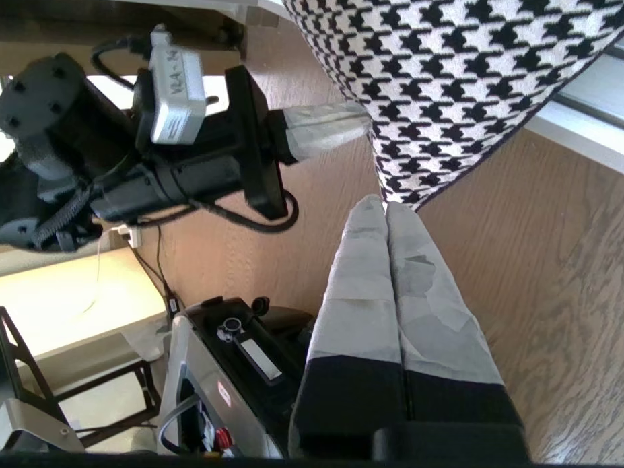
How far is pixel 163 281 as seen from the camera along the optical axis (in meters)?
1.504

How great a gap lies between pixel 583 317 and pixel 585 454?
156 millimetres

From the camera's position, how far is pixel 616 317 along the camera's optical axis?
1.235 ft

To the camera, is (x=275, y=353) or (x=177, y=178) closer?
(x=177, y=178)

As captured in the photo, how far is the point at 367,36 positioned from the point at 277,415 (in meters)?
0.379

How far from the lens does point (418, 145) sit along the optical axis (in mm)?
305

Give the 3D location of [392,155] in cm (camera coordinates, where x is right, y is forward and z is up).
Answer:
(6.1, 32.1, 5.8)

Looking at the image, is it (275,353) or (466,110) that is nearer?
(466,110)

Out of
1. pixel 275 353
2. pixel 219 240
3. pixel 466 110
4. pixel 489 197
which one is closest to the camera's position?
pixel 466 110

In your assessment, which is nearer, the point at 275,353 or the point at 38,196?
the point at 38,196

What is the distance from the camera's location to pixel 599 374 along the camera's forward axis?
401 mm

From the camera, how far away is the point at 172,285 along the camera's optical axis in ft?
4.751

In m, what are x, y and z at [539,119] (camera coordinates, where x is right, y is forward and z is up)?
(0.181, 0.334, 0.091)

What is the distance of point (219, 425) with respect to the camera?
0.567 meters

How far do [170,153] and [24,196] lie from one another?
113 millimetres

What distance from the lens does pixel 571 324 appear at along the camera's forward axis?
16.23 inches

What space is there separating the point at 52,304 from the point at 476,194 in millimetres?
1504

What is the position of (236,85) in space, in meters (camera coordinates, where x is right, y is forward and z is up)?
(-0.054, 0.324, 0.109)

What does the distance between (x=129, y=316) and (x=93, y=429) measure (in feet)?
2.360

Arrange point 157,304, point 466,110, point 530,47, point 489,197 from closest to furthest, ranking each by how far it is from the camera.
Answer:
1. point 530,47
2. point 466,110
3. point 489,197
4. point 157,304

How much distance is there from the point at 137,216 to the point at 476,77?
0.264 metres

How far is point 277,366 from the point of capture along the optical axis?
51.9 centimetres

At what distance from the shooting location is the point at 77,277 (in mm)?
1608
